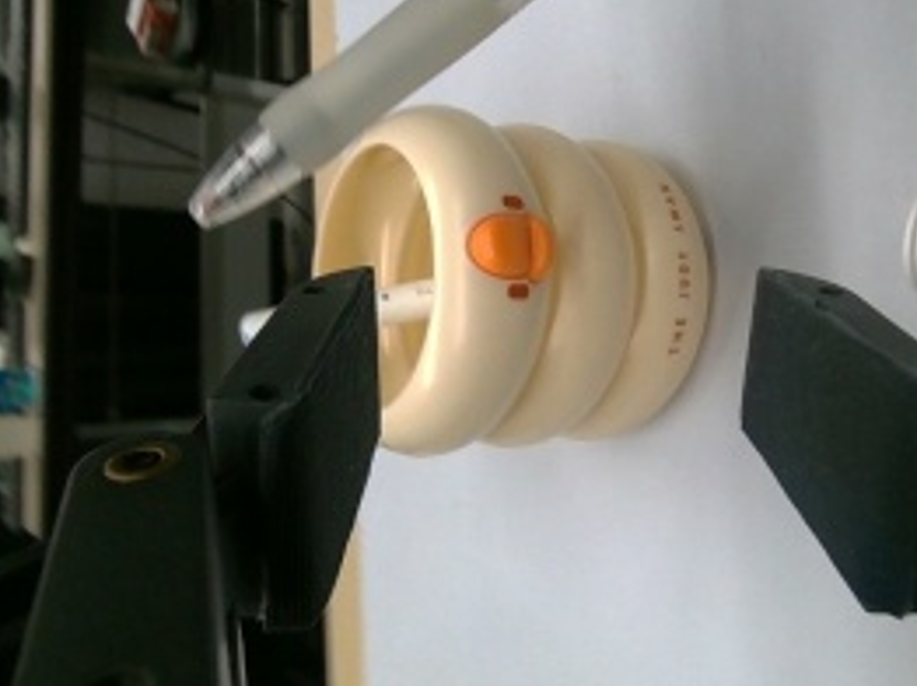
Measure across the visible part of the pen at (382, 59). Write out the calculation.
Physical size ≈ 1.1 cm
Opposite edges: (363, 35), (408, 92)
Apparent size = √((408 − 363)² + (92 − 35)²) = 73 px
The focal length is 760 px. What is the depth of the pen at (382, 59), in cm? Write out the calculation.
Depth = focal length × physical size ÷ apparent size = 760 × 1.1 ÷ 73 = 11.5 cm
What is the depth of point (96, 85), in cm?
173.8
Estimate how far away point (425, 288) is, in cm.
23.7
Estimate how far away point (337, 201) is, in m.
0.246
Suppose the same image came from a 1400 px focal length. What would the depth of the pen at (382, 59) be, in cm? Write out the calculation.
Depth = focal length × physical size ÷ apparent size = 1400 × 1.1 ÷ 73 = 21.1 cm
